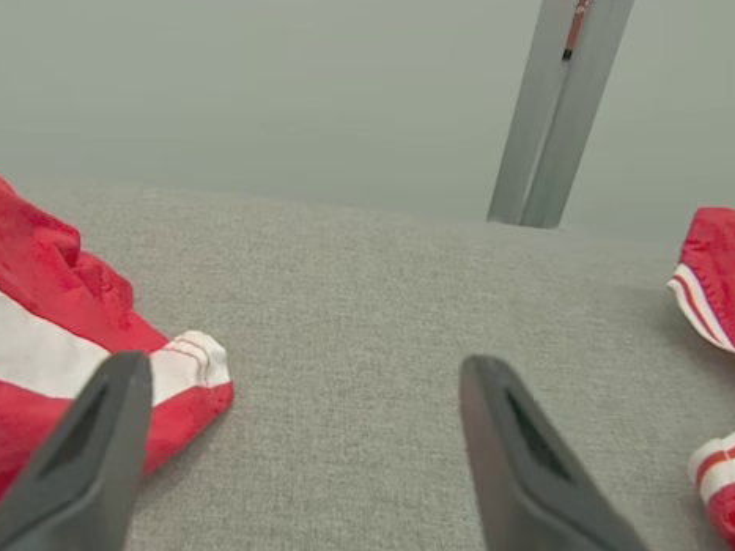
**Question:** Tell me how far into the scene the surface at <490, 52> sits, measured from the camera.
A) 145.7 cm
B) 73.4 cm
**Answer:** B

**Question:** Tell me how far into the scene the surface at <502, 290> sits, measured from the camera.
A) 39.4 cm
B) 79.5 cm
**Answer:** A

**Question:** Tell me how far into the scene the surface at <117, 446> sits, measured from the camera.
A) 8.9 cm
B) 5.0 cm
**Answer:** A

